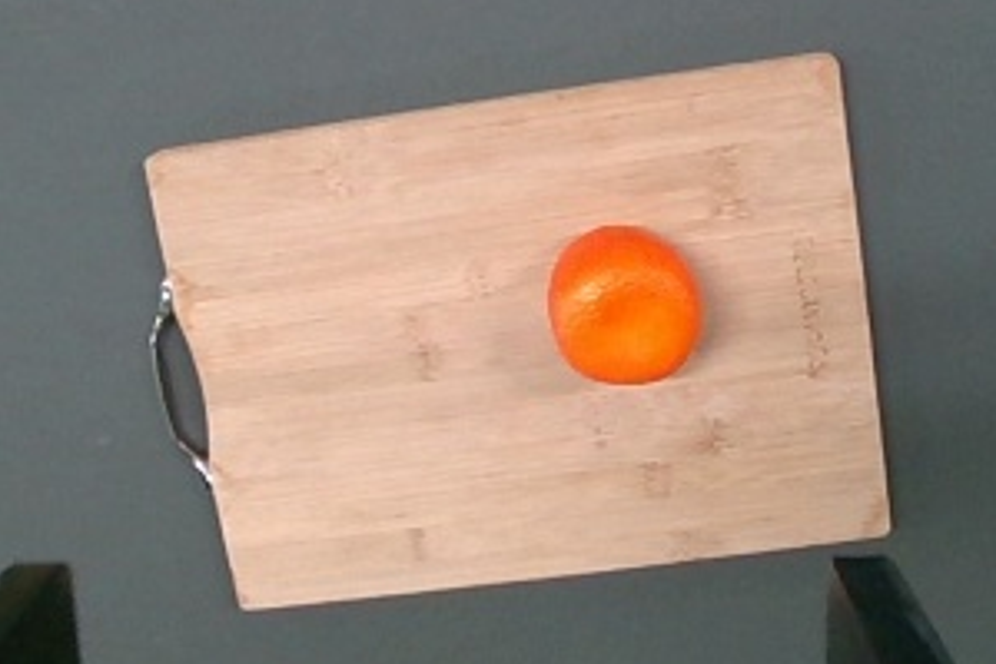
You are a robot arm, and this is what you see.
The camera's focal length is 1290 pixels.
Which has the shorter real-world length, the cutting board seen at [406, 439] or the orange seen at [629, 310]?

the orange

Is the cutting board seen at [406, 439] on the right-hand or left-hand side of the orange seen at [629, 310] in this picture?

left

